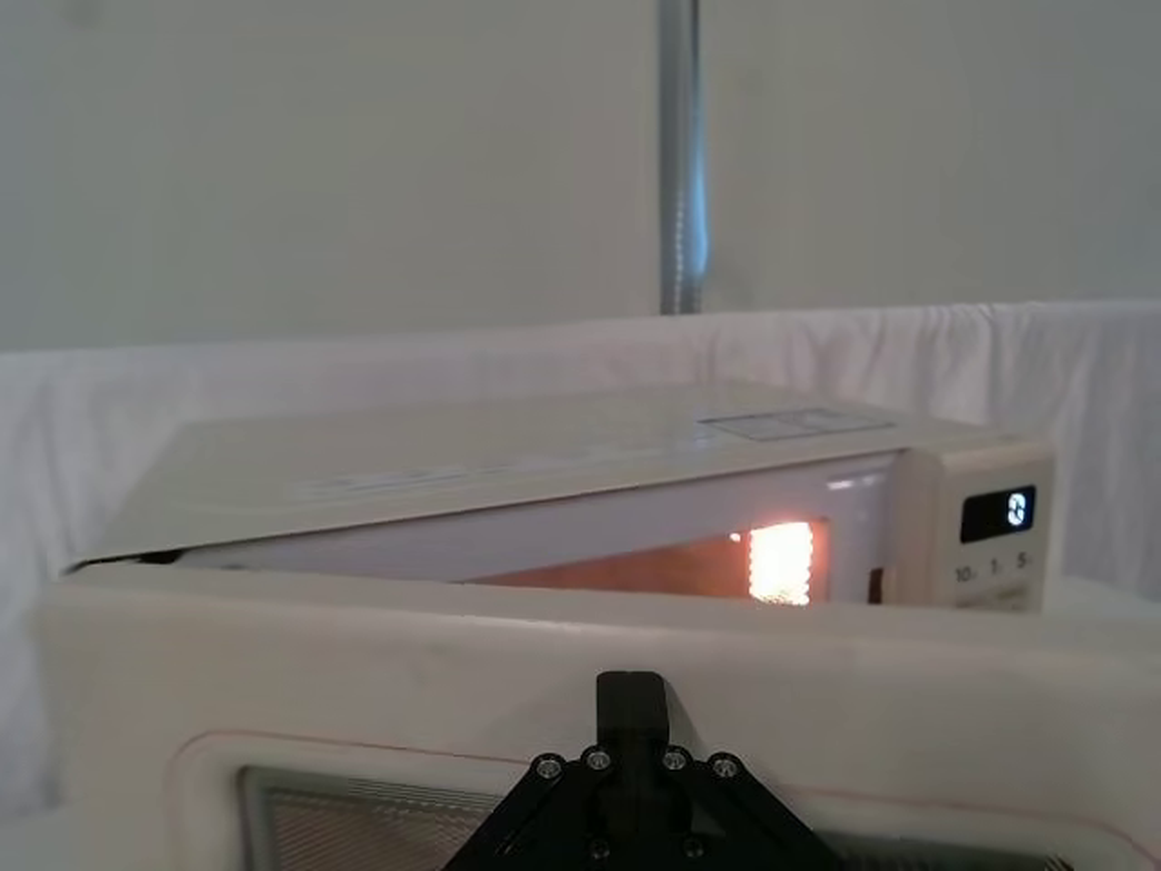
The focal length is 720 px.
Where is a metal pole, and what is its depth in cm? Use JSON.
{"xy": [679, 156], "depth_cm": 89.5}
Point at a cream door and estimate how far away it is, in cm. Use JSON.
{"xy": [363, 672], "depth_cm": 18.6}
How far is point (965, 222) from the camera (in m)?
1.065
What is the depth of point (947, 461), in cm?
34.2
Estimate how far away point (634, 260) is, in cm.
90.0
